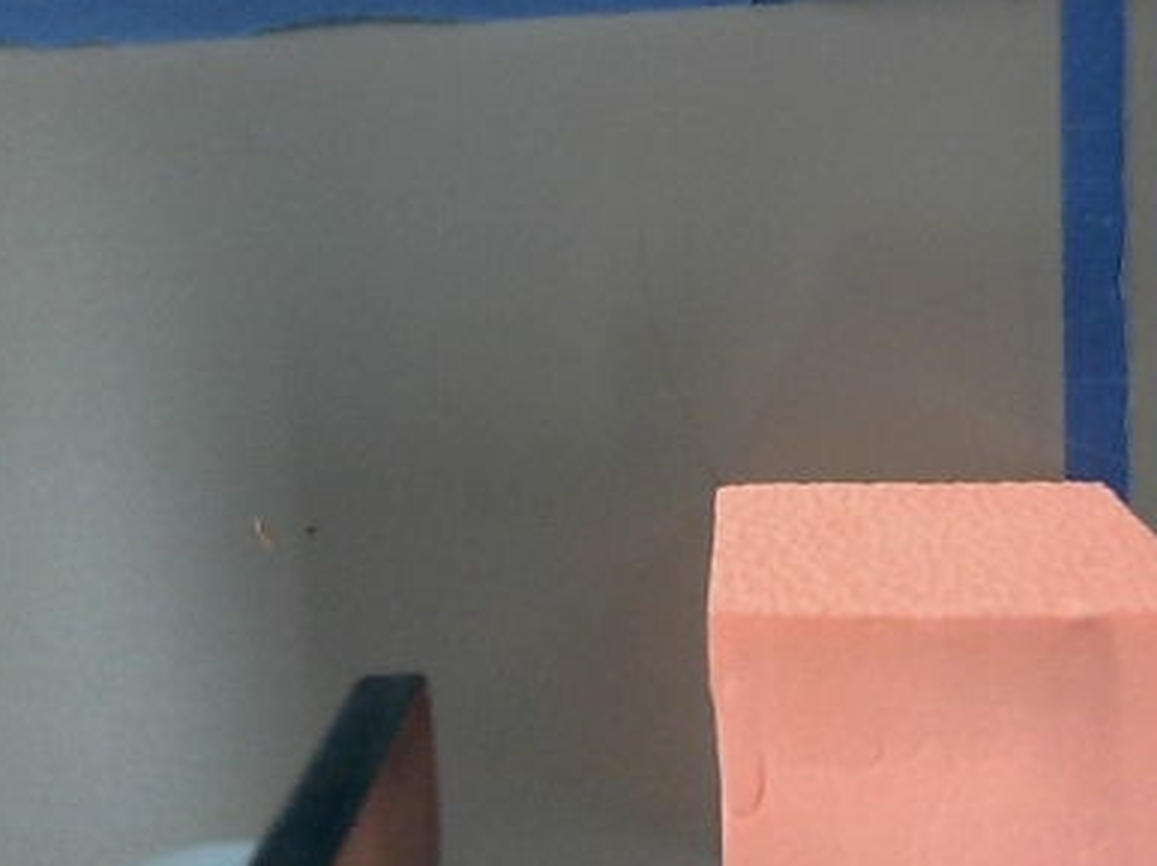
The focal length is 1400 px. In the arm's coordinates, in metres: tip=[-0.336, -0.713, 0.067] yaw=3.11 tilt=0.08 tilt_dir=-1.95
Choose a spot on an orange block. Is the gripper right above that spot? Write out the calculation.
Orange block: pixel (969, 678)
Going straight down, the gripper lands at: (850, 707)
Offset right in the picture ≈ 0.013 m
Offset up in the picture ≈ 0.003 m
Picture right, in the arm's axes = (cos(yaw), sin(yaw)) = (cos(3.11), sin(3.11)) = (-1.000, 0.032)
Picture up, in the arm's axes = (-sin(yaw), cos(yaw)) = (-0.032, -1.000)
Move = offset right × picture right + offset up × picture up = 0.013 × (-1.000, 0.032) + 0.003 × (-0.032, -1.000) = (-0.013, -0.003) m
Goal = tip + move = (-0.336, -0.713) + (-0.013, -0.003) = (-0.349, -0.716) m
Length of the move = √((-0.013)² + (-0.003)²) = 0.013 m
Lined up (within 0.02 m)? 0.013 < 0.02, so yes
